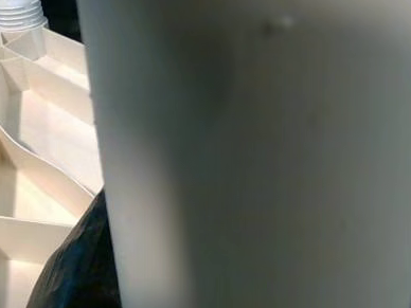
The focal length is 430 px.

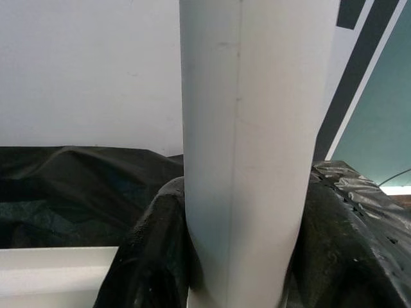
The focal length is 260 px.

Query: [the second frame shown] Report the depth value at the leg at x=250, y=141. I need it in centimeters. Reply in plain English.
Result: Approximately 5.6 centimeters.
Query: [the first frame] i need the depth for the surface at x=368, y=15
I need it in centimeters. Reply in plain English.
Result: Close to 4.4 centimeters.
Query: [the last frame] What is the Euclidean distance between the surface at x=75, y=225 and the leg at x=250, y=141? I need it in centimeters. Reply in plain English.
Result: Best guess: 39.7 centimeters.
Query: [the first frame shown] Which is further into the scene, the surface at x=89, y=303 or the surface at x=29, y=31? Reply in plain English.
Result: My answer is the surface at x=29, y=31.
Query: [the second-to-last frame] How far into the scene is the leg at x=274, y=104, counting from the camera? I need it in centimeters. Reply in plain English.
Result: It's 4.7 centimeters away.
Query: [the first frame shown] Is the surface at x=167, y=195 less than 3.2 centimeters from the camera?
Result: No.
